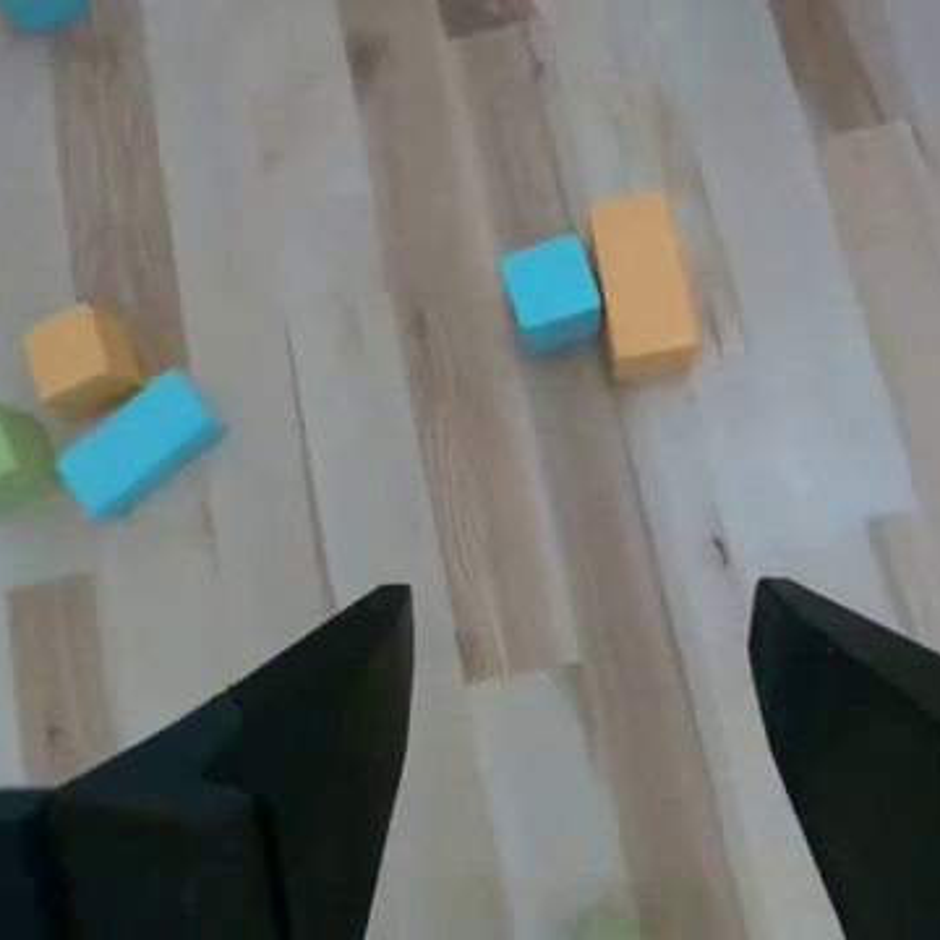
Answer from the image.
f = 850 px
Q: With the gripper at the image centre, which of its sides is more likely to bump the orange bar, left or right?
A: Right
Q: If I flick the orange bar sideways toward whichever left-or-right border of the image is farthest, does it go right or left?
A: Left
